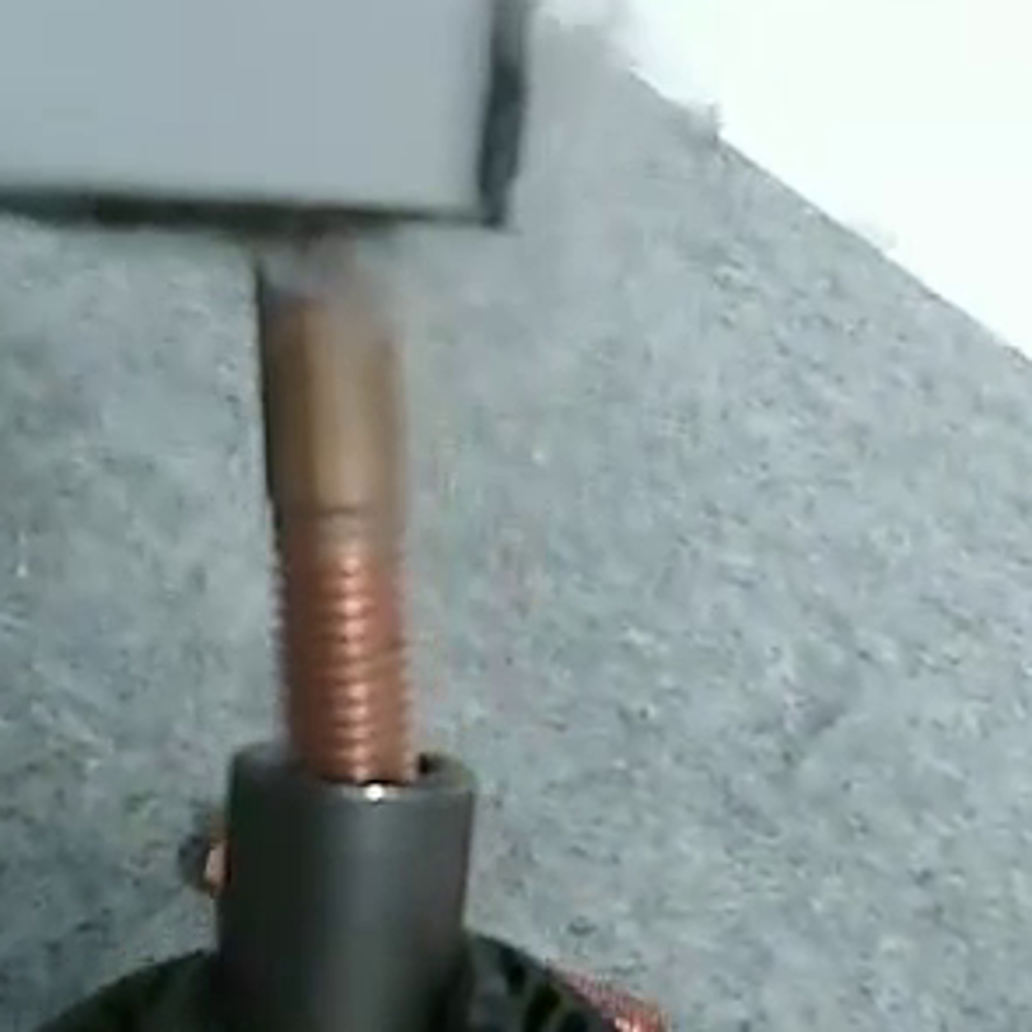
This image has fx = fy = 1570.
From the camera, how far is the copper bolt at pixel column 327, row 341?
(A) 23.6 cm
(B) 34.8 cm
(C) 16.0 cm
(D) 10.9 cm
D

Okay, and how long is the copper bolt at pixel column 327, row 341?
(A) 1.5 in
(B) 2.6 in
A

